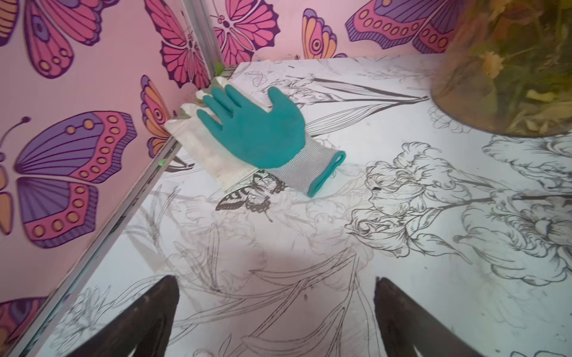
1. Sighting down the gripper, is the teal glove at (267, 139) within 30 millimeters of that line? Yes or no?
Yes.
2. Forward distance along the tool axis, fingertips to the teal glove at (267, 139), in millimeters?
179 millimeters.
